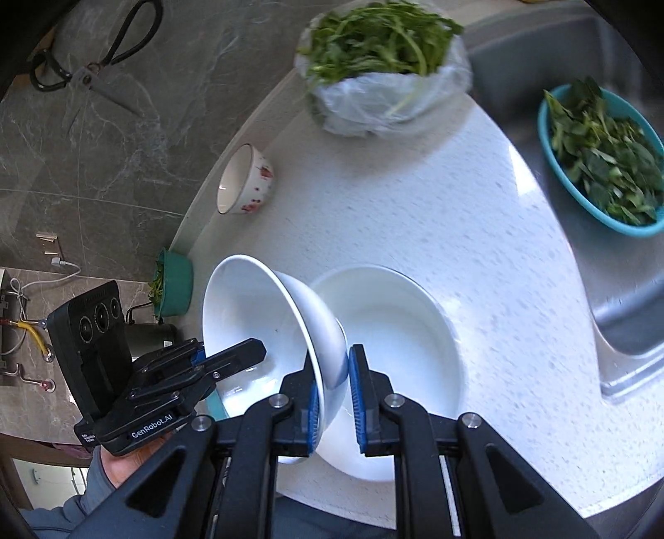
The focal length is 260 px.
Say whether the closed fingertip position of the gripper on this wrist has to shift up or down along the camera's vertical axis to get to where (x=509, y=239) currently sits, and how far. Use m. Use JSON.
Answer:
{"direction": "up", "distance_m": 0.070}

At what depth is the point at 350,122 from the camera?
190mm

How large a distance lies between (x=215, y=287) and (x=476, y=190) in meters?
0.198

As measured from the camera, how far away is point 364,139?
0.776ft

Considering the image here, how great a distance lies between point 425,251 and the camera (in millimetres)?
187

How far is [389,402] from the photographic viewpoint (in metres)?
0.076

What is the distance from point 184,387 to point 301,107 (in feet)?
1.263

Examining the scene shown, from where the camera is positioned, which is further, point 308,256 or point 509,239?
point 308,256

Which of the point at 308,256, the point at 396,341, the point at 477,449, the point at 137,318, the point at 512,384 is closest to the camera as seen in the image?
the point at 477,449

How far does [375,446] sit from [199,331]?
22.16 inches

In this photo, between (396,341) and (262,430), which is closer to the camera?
(262,430)

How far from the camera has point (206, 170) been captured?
0.395 meters

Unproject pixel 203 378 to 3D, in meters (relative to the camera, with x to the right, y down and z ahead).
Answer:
(-0.078, 0.055, 0.131)

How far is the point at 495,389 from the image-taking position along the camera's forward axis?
0.139m

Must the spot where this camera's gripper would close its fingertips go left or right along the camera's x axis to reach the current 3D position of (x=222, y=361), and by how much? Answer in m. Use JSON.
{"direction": "left", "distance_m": 0.068}

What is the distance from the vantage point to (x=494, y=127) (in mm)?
144

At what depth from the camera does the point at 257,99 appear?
0.947ft

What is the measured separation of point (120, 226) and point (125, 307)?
0.382 metres

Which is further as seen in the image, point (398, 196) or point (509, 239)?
point (398, 196)

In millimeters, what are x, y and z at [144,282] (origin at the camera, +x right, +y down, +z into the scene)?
(-687, -17, 738)

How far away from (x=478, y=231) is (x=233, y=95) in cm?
36.6

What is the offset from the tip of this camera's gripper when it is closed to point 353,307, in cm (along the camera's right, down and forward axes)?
(1.5, -2.1, 6.5)

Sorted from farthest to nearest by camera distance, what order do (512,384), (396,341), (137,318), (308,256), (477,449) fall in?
(137,318) > (308,256) > (396,341) > (512,384) > (477,449)

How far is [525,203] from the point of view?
0.133 metres

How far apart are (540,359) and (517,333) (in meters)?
0.026

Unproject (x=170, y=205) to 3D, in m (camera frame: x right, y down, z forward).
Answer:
(-0.355, -0.180, 0.449)

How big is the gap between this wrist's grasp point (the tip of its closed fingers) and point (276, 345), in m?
0.053
